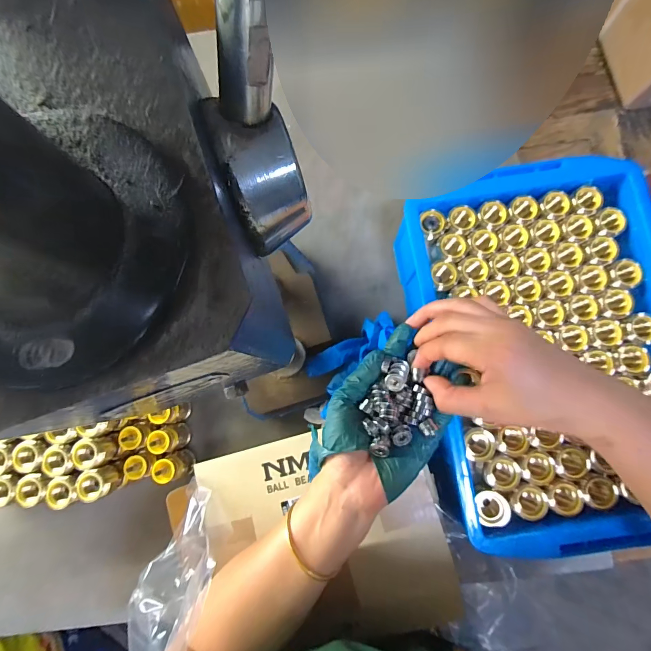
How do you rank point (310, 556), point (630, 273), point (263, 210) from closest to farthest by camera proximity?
point (263, 210)
point (310, 556)
point (630, 273)

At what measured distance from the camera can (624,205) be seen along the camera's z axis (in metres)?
0.358

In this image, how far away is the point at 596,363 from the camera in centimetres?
34.9

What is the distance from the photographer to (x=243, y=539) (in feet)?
1.156

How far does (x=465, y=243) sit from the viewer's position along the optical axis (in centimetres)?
36.0

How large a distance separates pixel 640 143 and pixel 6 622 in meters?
1.013

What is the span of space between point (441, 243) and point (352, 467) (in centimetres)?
23.7

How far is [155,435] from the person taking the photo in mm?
383

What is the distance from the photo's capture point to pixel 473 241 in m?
0.359

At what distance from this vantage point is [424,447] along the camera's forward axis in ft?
0.889

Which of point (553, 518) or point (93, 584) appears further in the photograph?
point (93, 584)

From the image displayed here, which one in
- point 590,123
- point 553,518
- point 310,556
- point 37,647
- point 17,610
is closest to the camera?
point 310,556

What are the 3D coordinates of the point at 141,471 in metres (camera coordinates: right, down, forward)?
(-0.200, 0.159, 0.380)

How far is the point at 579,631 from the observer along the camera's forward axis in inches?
35.10

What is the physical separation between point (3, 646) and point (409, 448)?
1.047 m

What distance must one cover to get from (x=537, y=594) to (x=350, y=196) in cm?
111.1

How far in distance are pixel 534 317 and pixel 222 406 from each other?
0.367 meters

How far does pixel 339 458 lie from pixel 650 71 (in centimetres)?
61.2

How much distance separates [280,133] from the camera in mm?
94

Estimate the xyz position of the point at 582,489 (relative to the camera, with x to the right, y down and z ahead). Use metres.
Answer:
(0.237, 0.151, 0.321)

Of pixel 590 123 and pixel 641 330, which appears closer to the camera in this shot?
pixel 641 330

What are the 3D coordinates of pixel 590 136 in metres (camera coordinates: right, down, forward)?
(0.374, -0.267, 0.493)

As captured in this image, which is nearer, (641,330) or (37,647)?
(641,330)
